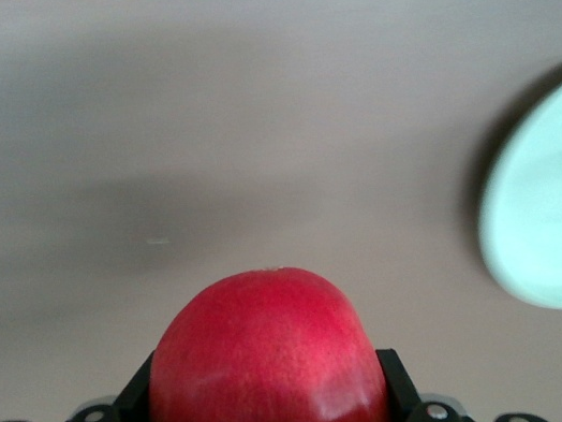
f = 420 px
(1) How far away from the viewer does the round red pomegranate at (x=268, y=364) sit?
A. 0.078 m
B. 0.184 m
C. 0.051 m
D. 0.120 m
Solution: D
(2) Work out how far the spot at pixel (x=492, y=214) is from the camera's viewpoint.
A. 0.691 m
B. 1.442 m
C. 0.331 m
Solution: C
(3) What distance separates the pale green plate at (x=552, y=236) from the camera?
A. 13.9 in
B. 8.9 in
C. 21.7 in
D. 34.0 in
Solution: A
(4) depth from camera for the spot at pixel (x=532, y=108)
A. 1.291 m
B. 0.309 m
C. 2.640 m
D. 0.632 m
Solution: B
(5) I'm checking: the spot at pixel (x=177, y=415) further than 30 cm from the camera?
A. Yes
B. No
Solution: B
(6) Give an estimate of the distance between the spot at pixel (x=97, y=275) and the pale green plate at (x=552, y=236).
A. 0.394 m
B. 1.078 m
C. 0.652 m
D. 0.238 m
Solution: A
